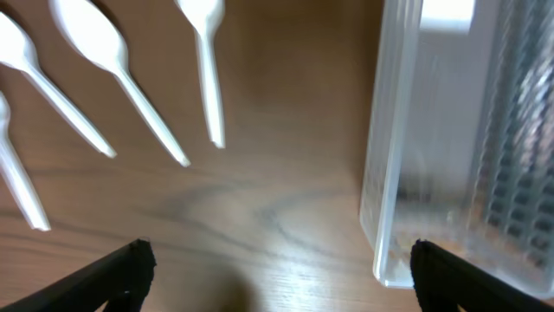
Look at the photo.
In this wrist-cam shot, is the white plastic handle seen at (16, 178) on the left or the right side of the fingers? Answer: left
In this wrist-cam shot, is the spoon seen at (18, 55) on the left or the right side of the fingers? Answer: left
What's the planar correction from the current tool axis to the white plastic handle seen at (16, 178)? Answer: left 26 centimetres; down 7 centimetres
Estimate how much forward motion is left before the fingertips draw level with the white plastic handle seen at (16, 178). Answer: roughly 17 centimetres
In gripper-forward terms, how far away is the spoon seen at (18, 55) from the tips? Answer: roughly 20 centimetres
